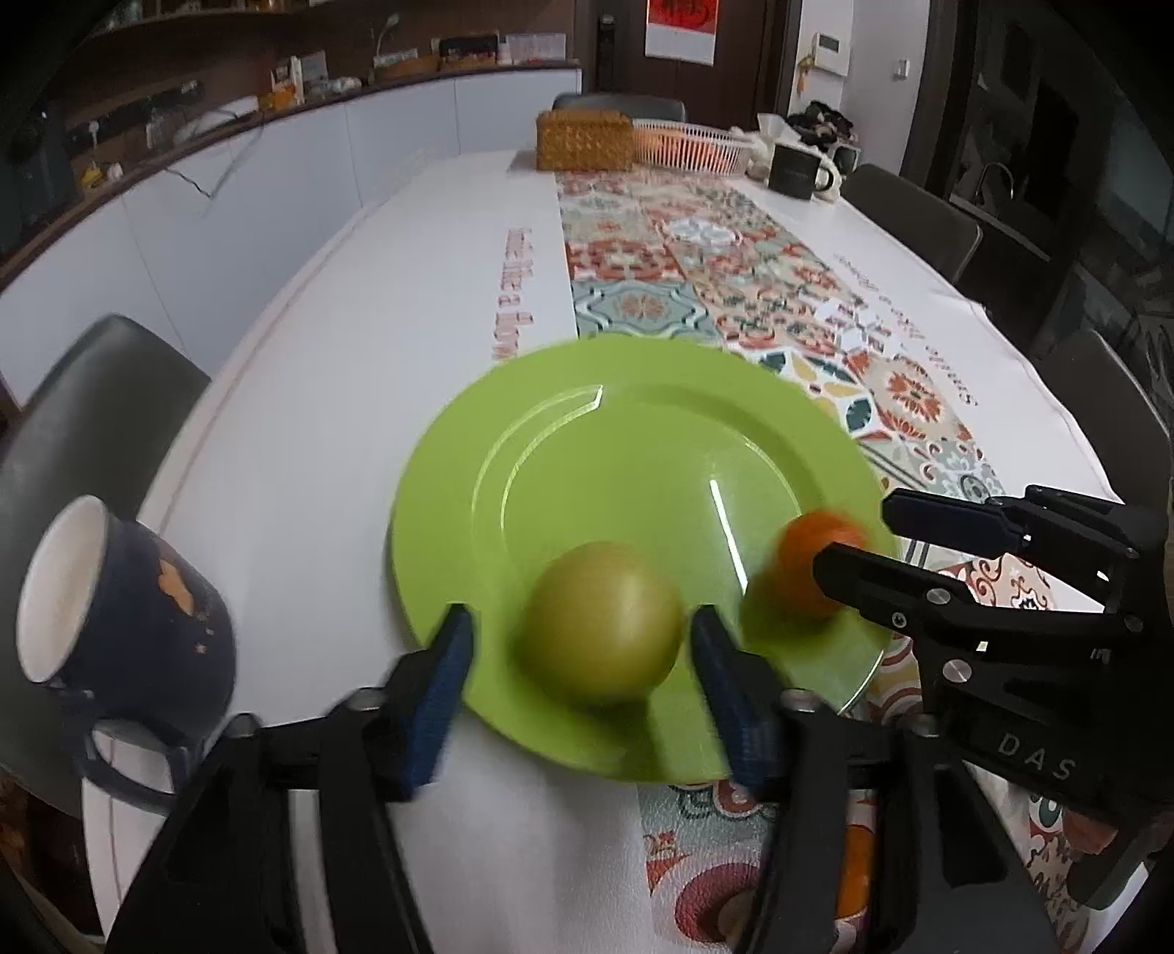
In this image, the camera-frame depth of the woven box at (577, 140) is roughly 55.2 cm.
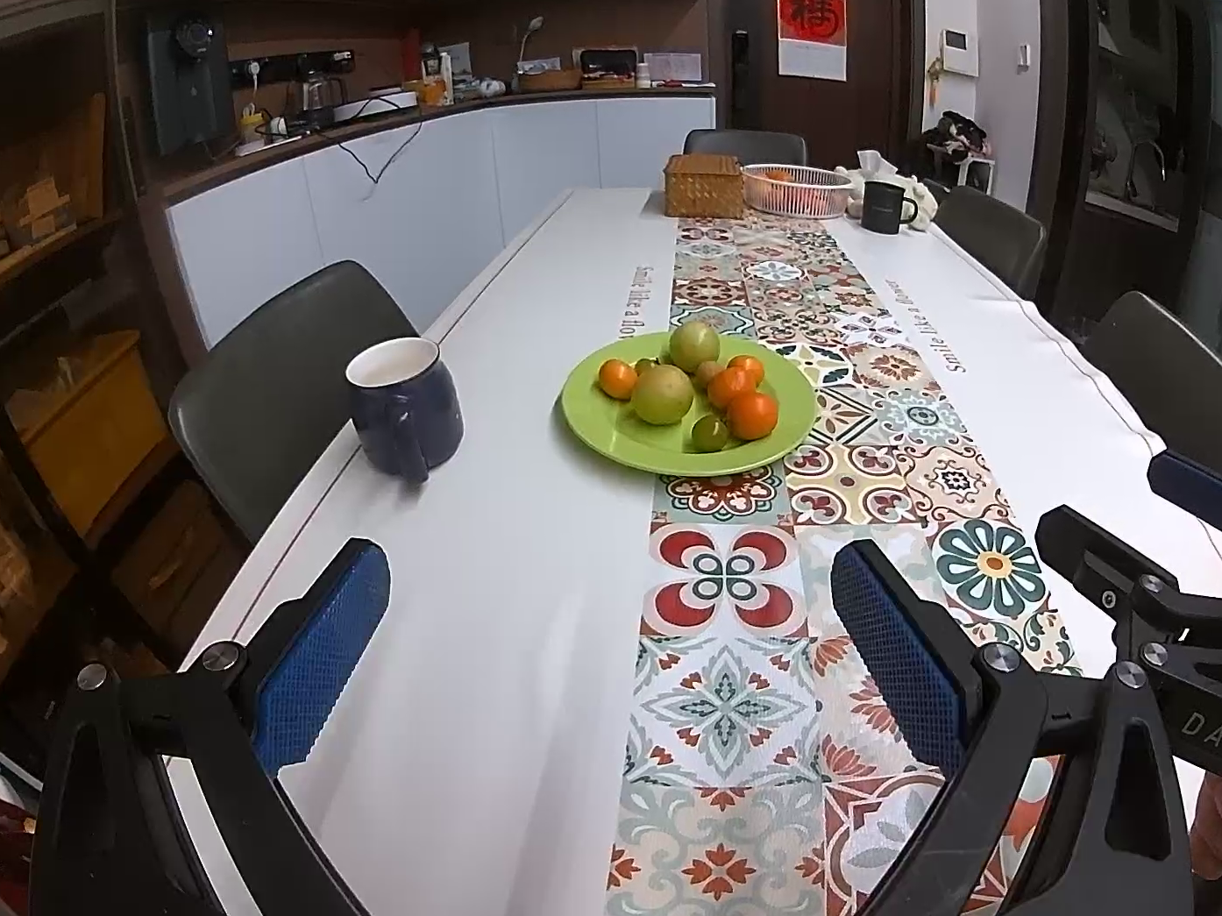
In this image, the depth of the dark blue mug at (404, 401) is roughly 37.7 cm.
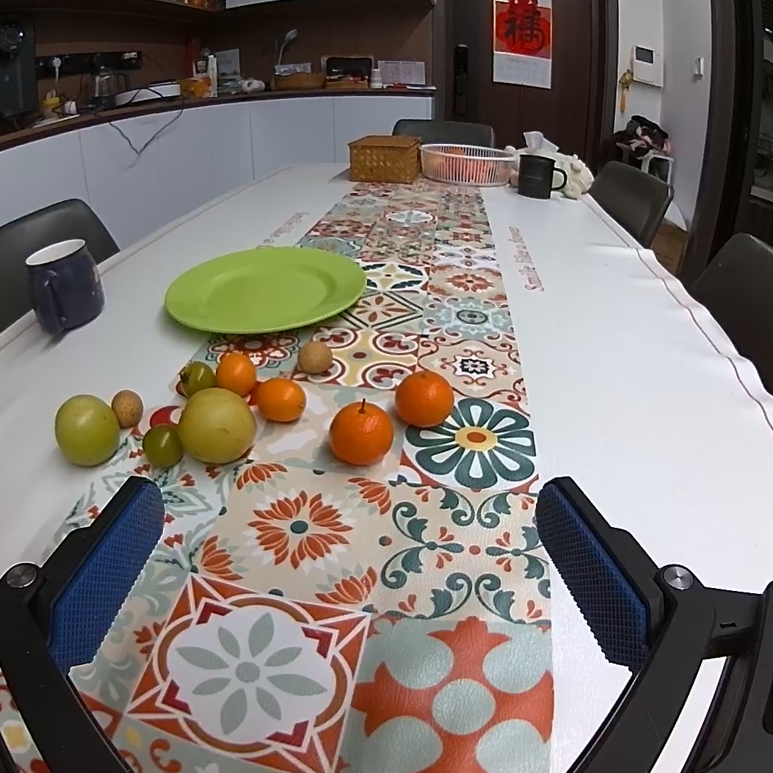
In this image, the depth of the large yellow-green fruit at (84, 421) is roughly 26.4 cm.
